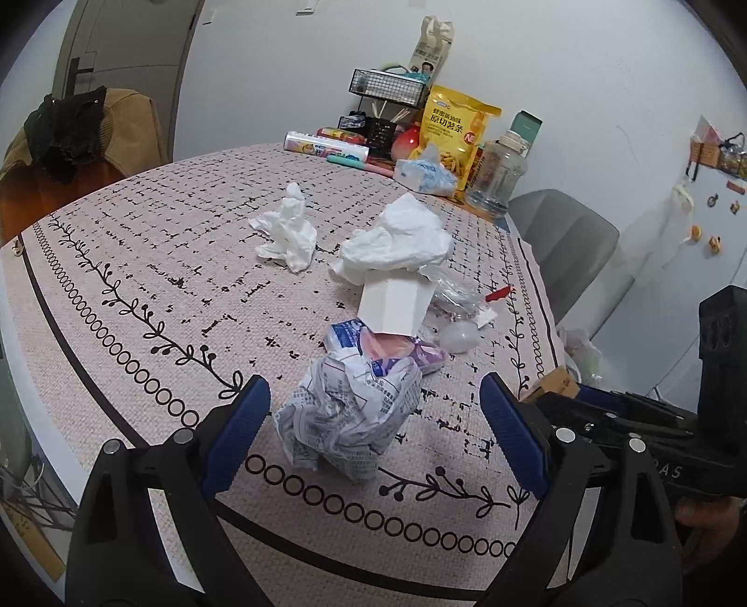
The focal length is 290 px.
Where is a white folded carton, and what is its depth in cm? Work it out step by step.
Position in the image: (394, 306)
Edge pixels: (361, 295), (427, 309)
Apparent size = √((427 − 361)² + (309 − 295)²) = 67 px
Real size ≈ 4.6 cm
Distance from the camera = focal length × real size / apparent size = 290 × 4.6 / 67 = 19.9 cm
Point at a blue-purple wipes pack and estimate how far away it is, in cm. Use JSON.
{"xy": [392, 350], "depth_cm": 17.7}
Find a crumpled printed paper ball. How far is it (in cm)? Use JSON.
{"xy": [350, 415], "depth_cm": 10.0}
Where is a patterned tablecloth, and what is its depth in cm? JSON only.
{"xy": [140, 261], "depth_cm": 19.2}
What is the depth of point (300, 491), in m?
0.114
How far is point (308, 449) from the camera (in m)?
0.110
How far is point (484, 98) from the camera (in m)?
0.801
